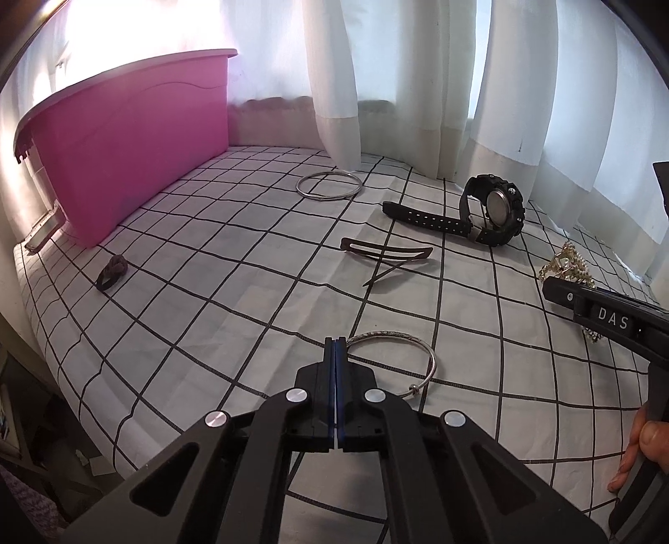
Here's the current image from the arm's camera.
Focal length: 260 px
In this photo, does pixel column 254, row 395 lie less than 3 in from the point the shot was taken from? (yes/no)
No.
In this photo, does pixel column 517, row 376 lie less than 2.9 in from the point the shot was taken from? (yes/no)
No.
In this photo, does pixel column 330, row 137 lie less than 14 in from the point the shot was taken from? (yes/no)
Yes.
